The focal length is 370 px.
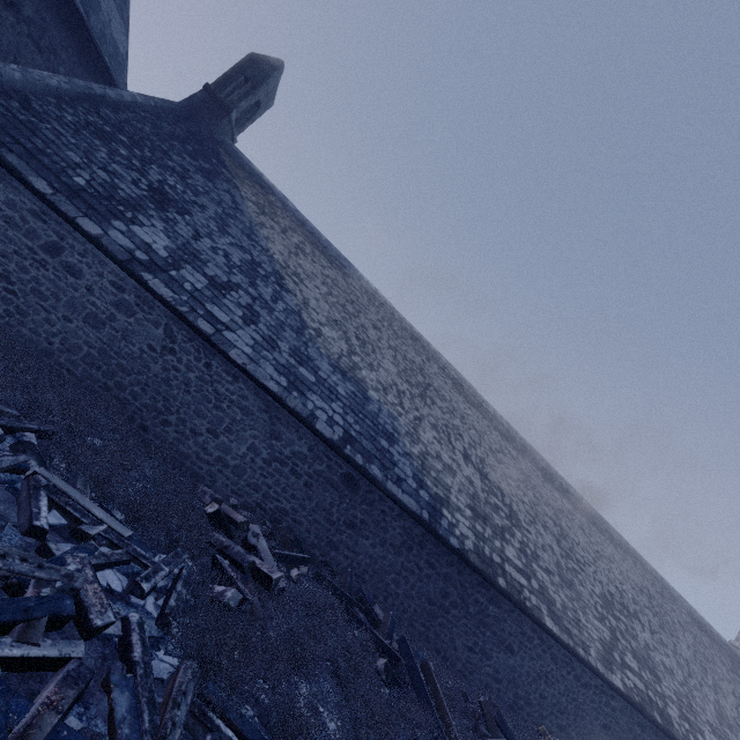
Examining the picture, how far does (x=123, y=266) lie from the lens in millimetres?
7973

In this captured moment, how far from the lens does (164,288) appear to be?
8289 mm

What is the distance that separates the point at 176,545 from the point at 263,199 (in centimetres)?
1239

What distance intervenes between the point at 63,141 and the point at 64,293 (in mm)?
3965

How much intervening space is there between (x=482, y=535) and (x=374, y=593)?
3.79 m

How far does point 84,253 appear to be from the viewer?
792 cm

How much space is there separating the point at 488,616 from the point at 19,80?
18.1 metres

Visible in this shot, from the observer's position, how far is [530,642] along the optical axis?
1091 cm

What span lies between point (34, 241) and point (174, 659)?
331 inches

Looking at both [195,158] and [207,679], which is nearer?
[207,679]

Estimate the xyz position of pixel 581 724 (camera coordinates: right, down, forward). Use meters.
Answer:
(6.49, 10.90, 11.38)

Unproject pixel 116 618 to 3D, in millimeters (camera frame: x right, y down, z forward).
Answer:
(-2524, 2467, 3680)

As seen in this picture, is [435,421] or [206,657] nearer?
[206,657]

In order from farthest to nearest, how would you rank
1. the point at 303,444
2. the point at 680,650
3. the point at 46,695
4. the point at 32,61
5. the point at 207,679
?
the point at 680,650
the point at 32,61
the point at 303,444
the point at 207,679
the point at 46,695

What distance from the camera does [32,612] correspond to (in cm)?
312

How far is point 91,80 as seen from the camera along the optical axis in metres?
12.7

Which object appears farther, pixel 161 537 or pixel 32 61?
pixel 32 61

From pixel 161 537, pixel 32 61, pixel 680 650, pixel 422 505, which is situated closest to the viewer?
pixel 161 537

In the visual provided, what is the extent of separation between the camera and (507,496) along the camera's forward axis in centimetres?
1397

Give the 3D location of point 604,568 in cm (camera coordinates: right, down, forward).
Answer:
(1041, 882, 1645)

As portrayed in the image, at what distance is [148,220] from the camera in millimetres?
9188

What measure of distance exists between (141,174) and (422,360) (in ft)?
37.5

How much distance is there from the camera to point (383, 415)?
11.3 meters
